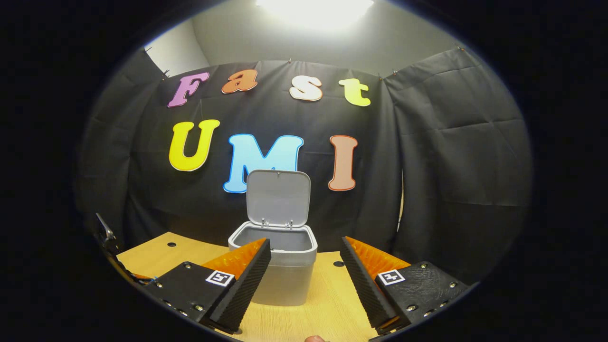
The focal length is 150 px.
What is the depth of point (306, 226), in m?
0.475
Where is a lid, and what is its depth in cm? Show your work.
Position in the image: (277, 188)
Edge pixels: (246, 196), (309, 200)
Apparent size = sqrt((309 - 246)**2 + (200 - 196)**2) = 63 px
Actual size ~ 20.2 cm
Distance = focal length * actual size / apparent size = 150 * 20.2 / 63 = 48.1 cm
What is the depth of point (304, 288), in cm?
29.3
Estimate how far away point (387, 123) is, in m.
0.767
